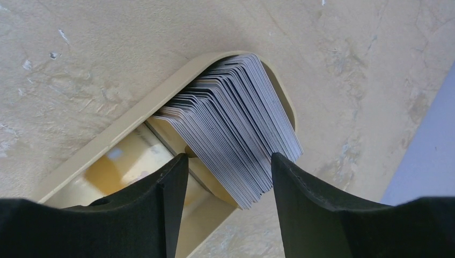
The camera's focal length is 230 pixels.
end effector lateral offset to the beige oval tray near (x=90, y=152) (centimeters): left 8.1
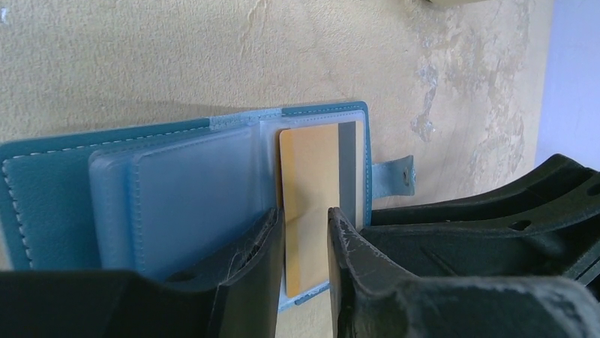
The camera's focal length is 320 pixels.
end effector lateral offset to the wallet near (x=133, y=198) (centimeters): left 5.0
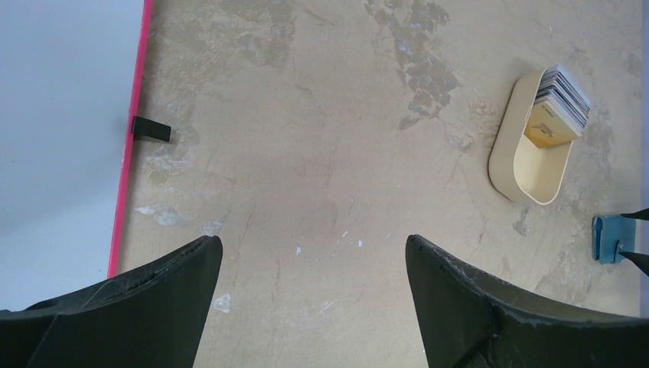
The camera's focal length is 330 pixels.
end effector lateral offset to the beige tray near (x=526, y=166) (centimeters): right 29.6
